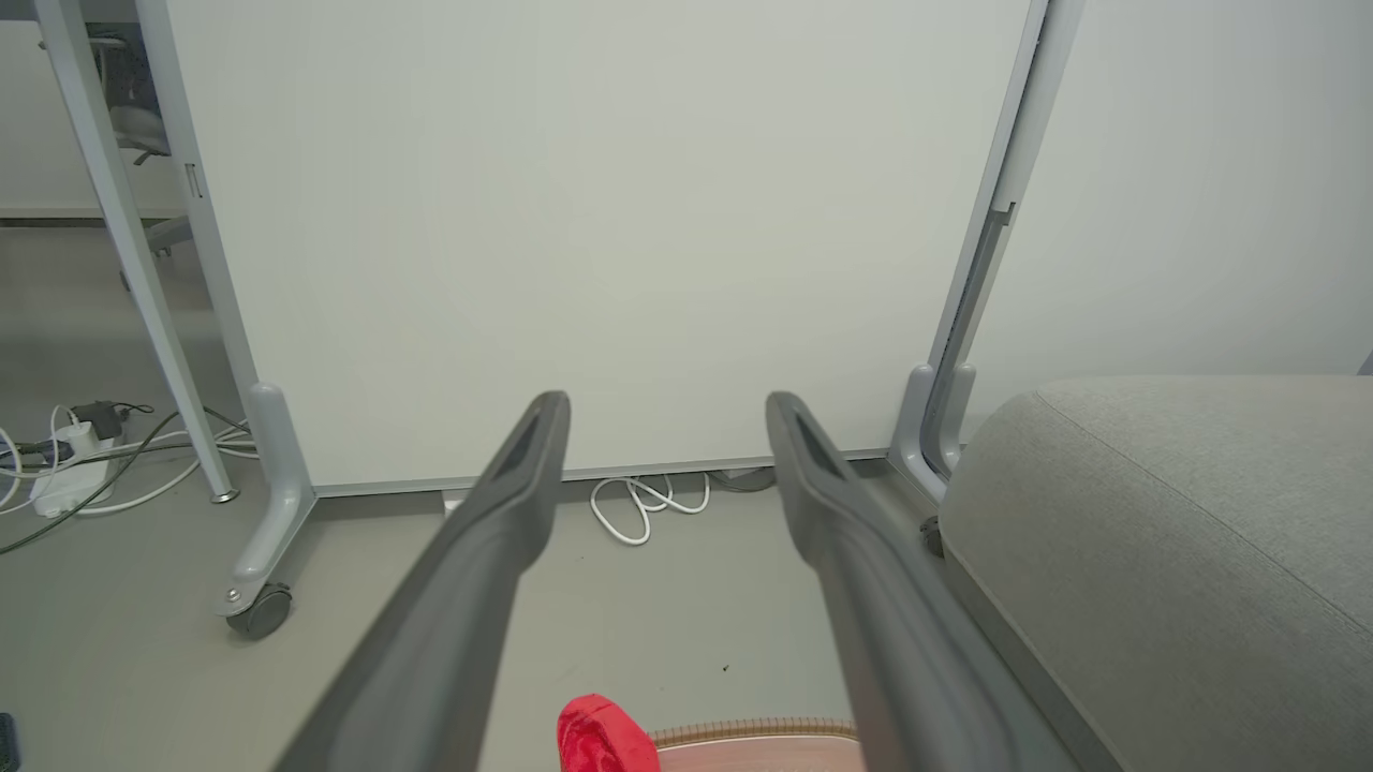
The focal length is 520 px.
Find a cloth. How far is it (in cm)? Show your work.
Location: (603, 741)
Edge pixels: (557, 732), (645, 732)
Span in the image = 645 - 557 = 88 px
Physical span ~ 6.2 cm
Distance from the camera = focal length * physical span / span in the image = 520 * 6.2 / 88 = 36.6 cm
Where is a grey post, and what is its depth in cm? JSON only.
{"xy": [116, 210], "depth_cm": 62.6}
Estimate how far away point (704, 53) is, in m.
0.579
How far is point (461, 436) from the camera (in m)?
0.732
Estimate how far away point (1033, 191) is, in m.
0.732
